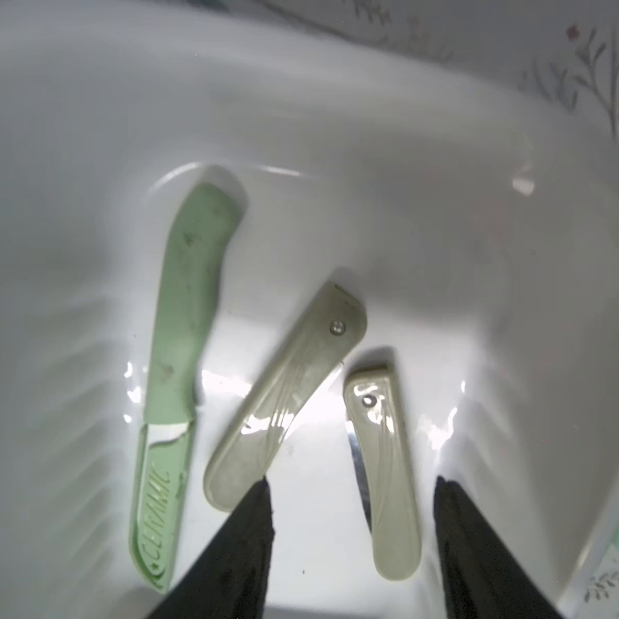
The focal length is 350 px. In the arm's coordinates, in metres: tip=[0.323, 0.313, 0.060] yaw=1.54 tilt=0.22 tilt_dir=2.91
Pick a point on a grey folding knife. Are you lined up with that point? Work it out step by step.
Grey folding knife: pixel (288, 396)
Going straight down, the gripper lands at: (357, 405)
Gap right in the image: about -0.028 m
Gap up in the image: about 0.004 m
Image right, in the arm's axes = (cos(yaw), sin(yaw)) = (cos(1.54), sin(1.54)) = (0.031, 1.000)
Image up, in the arm's axes = (-sin(yaw), cos(yaw)) = (-1.000, 0.031)
Move = gap right * image right + gap up * image up = -0.028 * (0.031, 1.000) + 0.004 * (-1.000, 0.031) = (-0.005, -0.028) m
New position = tip + move = (0.323, 0.313) + (-0.005, -0.028) = (0.318, 0.285) m
Distance to move = sqrt((-0.005)^2 + (-0.028)^2) = 0.028 m
Lined up (within 0.02 m)? 0.028 >= 0.02, so no
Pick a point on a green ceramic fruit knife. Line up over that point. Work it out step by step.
Green ceramic fruit knife: pixel (179, 299)
Going straight down, the gripper lands at: (357, 405)
Gap right in the image: about -0.062 m
Gap up in the image: about 0.043 m
Image right, in the arm's axes = (cos(yaw), sin(yaw)) = (cos(1.54), sin(1.54)) = (0.031, 1.000)
Image up, in the arm's axes = (-sin(yaw), cos(yaw)) = (-1.000, 0.031)
Move = gap right * image right + gap up * image up = -0.062 * (0.031, 1.000) + 0.043 * (-1.000, 0.031) = (-0.045, -0.061) m
New position = tip + move = (0.323, 0.313) + (-0.045, -0.061) = (0.278, 0.252) m
Distance to move = sqrt((-0.045)^2 + (-0.061)^2) = 0.076 m
Lined up already (within 0.02 m)? 0.076 >= 0.02, so no
